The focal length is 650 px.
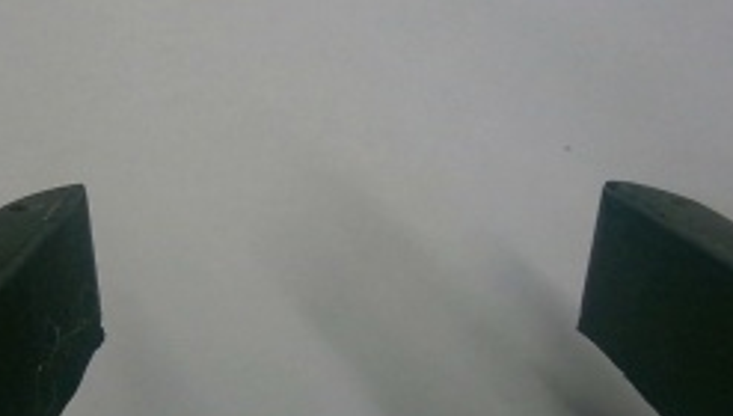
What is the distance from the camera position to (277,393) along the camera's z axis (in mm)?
129

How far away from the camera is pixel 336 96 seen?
16.0 cm

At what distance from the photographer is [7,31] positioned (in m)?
0.205

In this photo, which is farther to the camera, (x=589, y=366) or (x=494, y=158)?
(x=494, y=158)

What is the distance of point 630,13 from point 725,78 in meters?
0.025

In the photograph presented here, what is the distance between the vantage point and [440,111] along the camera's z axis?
15.1 cm

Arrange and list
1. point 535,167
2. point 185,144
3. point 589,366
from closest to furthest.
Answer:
1. point 589,366
2. point 535,167
3. point 185,144

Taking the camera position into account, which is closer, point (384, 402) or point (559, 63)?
point (384, 402)

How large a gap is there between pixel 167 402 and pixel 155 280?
29 mm

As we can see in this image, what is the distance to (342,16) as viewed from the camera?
0.171 m

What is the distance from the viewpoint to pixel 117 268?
152mm

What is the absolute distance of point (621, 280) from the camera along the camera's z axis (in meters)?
0.095

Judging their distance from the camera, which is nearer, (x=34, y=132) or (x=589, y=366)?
(x=589, y=366)

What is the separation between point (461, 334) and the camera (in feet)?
0.415

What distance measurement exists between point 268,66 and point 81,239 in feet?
0.298

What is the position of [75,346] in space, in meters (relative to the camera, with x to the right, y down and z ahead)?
(-0.042, 0.020, 0.087)

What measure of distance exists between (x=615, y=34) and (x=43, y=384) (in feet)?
0.439

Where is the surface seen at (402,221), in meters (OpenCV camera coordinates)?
(0.007, 0.003, 0.140)

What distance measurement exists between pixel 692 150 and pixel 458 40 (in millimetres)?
57

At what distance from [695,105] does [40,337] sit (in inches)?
5.03

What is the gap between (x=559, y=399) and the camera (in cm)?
11.7

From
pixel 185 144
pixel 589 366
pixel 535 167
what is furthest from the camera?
pixel 185 144

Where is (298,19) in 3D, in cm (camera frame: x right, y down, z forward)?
(-1.9, -5.1, 17.5)
